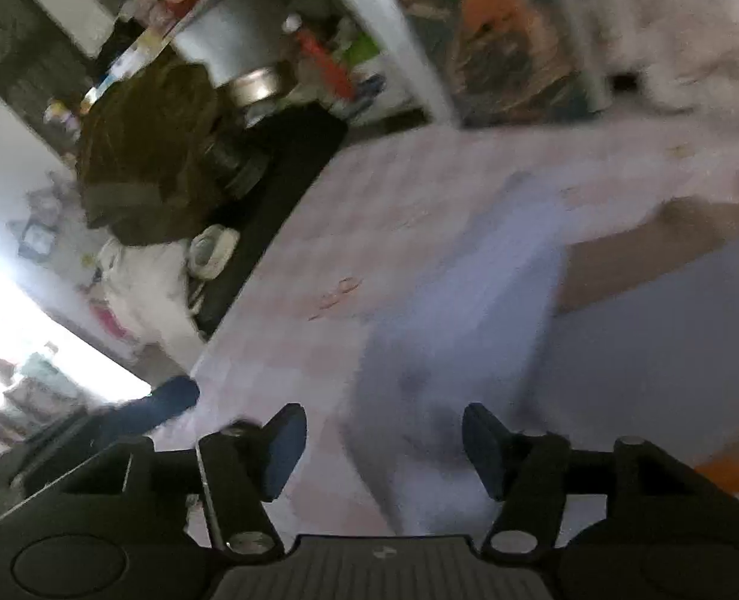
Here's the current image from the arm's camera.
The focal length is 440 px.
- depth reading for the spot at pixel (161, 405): 19 cm
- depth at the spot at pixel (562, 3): 26 cm
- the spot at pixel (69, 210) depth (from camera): 208 cm
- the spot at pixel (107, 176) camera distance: 51 cm
